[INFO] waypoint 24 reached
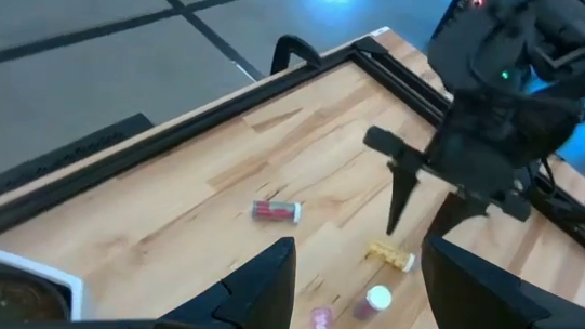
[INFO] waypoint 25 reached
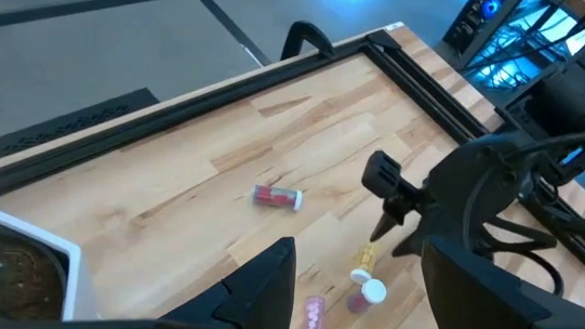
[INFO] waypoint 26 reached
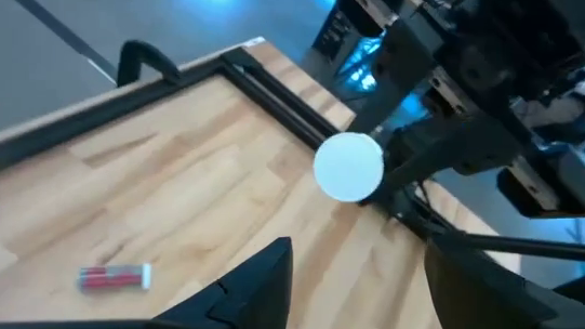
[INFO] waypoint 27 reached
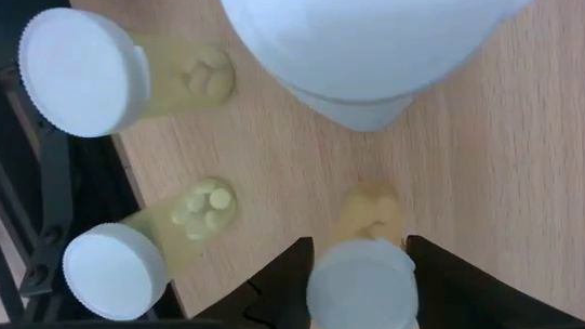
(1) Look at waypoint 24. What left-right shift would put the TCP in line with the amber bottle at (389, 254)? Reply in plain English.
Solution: Around 3.1 inches right.
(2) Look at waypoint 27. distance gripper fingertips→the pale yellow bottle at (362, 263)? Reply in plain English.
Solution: Approximately 1.2 inches.
